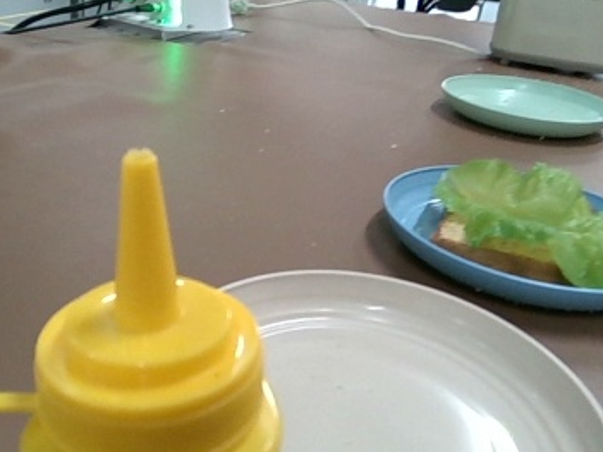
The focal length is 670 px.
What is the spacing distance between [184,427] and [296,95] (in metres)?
0.746

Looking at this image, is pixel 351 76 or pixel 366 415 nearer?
pixel 366 415

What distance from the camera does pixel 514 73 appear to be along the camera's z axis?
110.1 cm

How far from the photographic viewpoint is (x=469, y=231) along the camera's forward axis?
0.454 m

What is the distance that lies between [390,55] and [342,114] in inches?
15.14

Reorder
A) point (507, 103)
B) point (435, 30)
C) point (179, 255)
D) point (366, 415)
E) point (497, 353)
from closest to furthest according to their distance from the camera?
point (366, 415), point (497, 353), point (179, 255), point (507, 103), point (435, 30)

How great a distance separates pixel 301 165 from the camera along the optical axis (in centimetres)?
60.4

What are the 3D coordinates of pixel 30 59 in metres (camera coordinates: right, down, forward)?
(-0.357, -0.220, 0.832)

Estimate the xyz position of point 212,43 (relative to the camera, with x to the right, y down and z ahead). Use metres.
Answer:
(-0.143, -0.292, 1.044)

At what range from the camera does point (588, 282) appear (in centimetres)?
41.9

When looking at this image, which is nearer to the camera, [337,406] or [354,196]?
[337,406]

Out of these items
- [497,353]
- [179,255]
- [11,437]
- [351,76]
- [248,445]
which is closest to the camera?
[248,445]

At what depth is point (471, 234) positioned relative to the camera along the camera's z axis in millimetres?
452

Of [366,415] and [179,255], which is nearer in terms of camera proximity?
[366,415]

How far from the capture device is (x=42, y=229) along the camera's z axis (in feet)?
1.422

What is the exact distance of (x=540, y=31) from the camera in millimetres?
1116

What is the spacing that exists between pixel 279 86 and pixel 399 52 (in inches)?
14.95

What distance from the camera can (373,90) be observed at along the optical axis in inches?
34.94

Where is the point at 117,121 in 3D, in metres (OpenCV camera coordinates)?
(-0.185, -0.106, 0.652)

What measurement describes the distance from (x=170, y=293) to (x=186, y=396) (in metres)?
0.017

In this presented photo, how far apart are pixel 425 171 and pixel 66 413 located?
0.483 m

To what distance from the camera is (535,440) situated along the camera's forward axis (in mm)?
308

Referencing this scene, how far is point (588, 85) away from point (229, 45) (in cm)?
56.2
